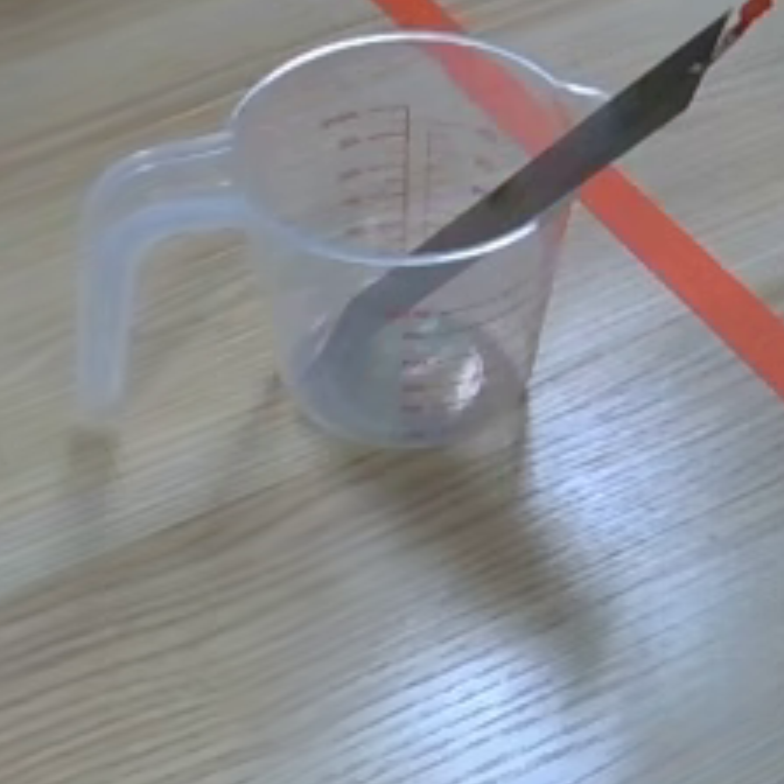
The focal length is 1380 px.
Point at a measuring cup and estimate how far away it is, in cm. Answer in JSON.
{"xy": [369, 138], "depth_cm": 39.0}
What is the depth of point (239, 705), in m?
0.348
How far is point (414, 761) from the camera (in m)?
0.333
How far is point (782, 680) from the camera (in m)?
0.337
